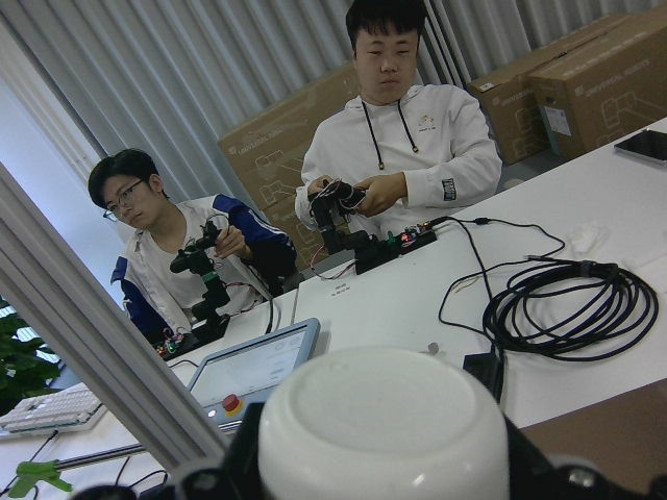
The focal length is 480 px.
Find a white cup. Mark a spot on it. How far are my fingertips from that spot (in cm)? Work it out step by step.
Where the fingertips would meet: pixel (371, 424), depth ≈ 16.0 cm
White cup: pixel (367, 422), depth ≈ 11.1 cm
Ahead = object depth - fingertip depth = 11.1 - 16.0 = -4.9 cm
Right of the fingertips ≈ -0.5 cm
Down from the fingertips ≈ -1.8 cm
Distance = √(ahead² + right² + down²) = √((-4.9)² + (-0.5)² + (-1.8)²) = 5.2 cm
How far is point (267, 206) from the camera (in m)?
2.925
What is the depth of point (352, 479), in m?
0.096
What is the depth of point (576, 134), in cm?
242.6
